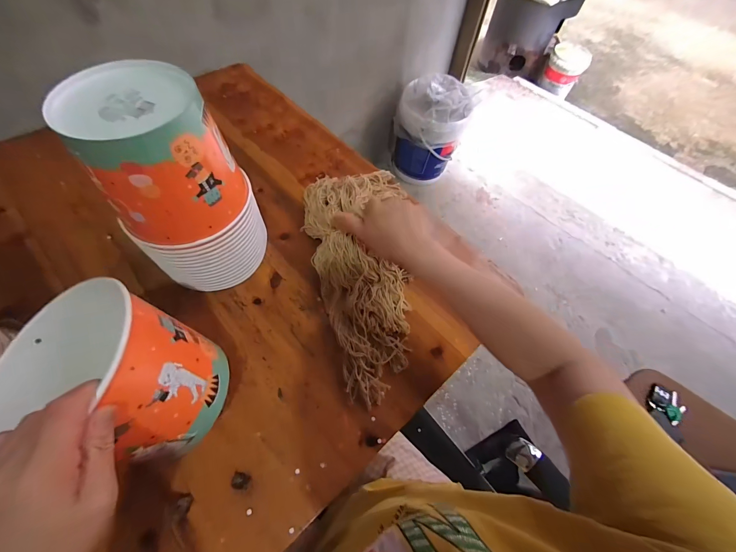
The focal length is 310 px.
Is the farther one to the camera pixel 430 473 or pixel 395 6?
pixel 395 6

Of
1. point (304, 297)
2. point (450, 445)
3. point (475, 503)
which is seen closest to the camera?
point (475, 503)

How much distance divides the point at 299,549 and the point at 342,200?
0.543m

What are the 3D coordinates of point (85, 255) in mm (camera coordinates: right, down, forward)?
(-445, -32, 489)

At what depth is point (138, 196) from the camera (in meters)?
0.311

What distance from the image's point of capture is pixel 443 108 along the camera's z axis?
1171 mm

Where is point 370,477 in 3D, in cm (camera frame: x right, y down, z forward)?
(0.4, 33.0, 50.7)

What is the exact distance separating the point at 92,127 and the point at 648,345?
6.044 feet

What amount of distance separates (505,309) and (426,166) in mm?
1166

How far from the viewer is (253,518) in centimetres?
34.5

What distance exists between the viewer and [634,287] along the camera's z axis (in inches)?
50.42

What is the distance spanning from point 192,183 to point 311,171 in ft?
0.997

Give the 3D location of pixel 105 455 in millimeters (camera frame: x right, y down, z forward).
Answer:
(-181, 124, 214)

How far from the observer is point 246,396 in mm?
405

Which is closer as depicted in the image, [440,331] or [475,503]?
[475,503]

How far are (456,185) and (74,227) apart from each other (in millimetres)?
1422

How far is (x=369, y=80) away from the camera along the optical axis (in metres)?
1.185

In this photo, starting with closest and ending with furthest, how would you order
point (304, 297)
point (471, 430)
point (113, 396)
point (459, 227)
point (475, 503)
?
point (113, 396) < point (475, 503) < point (304, 297) < point (471, 430) < point (459, 227)

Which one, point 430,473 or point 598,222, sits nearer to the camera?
point 430,473

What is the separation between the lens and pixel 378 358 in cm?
42.1

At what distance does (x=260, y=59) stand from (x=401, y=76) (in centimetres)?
64.2

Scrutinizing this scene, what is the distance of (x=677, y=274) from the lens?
1339mm

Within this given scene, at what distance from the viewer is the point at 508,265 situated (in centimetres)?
140.4
